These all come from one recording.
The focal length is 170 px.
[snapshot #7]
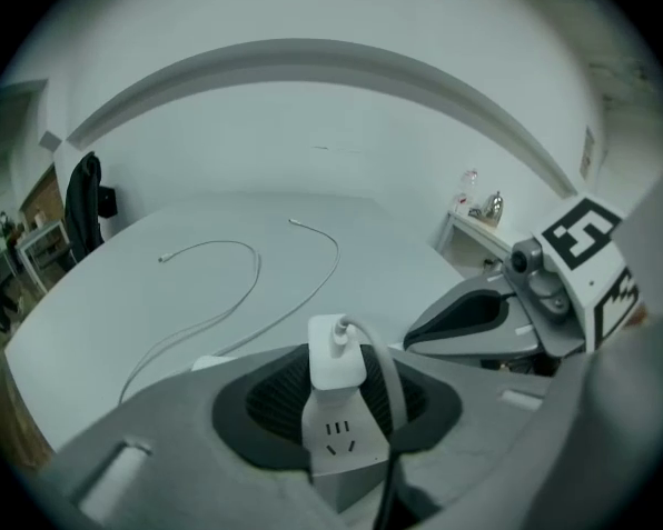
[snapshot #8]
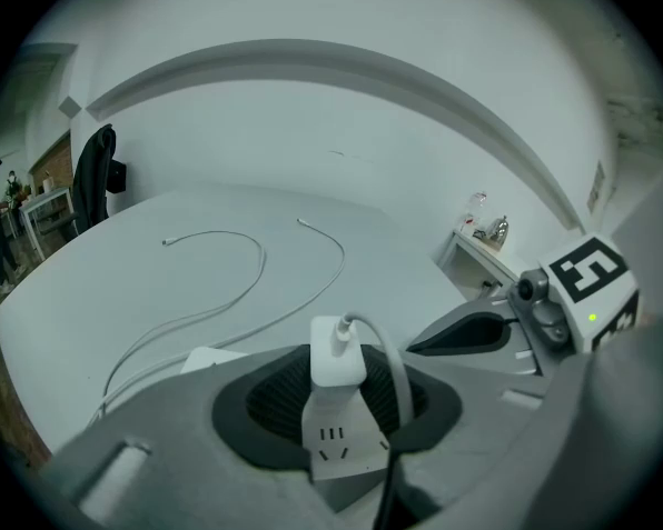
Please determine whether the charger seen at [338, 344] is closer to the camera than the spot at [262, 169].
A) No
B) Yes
B)
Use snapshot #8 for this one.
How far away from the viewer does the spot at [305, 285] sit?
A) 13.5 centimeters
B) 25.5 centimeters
B)
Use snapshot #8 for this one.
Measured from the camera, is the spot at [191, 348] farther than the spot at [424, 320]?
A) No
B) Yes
A)
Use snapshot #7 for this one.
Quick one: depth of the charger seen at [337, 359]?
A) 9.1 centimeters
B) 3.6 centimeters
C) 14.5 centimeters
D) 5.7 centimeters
A)
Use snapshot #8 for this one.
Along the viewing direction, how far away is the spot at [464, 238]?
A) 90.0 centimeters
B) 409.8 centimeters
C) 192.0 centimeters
A)
